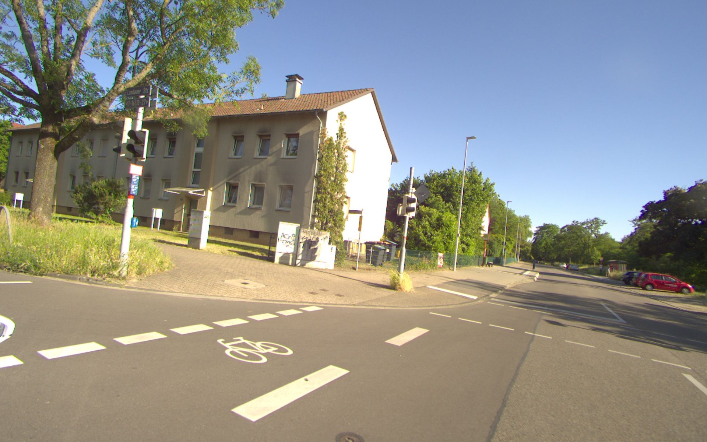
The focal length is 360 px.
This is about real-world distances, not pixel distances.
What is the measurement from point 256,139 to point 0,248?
1468 centimetres

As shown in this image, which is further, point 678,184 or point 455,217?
point 678,184

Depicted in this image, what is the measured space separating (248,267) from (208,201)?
12812 millimetres

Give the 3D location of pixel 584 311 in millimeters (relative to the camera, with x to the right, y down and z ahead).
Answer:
(7898, 2668, 12522)

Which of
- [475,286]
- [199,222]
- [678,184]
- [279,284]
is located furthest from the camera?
[678,184]

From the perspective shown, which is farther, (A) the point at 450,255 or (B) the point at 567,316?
(A) the point at 450,255

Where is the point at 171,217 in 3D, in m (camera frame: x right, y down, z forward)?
(-12.05, -0.86, 23.85)

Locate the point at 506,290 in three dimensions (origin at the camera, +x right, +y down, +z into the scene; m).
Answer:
(7.28, 2.74, 17.49)

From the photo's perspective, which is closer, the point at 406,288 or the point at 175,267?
the point at 175,267

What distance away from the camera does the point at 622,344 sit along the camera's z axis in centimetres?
758

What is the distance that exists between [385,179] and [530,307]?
15977 mm

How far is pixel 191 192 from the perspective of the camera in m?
22.6

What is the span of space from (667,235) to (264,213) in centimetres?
4106

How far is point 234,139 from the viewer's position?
868 inches

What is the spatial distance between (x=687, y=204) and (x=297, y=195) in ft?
126

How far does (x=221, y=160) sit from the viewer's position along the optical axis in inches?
869

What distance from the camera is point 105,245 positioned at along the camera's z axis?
25.6ft

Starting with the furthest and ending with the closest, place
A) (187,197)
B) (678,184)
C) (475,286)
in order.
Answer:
(678,184) → (187,197) → (475,286)

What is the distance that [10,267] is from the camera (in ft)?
22.4

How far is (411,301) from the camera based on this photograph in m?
9.71

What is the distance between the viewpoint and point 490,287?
17.0m

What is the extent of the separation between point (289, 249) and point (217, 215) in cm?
1055

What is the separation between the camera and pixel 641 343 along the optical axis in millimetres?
8024
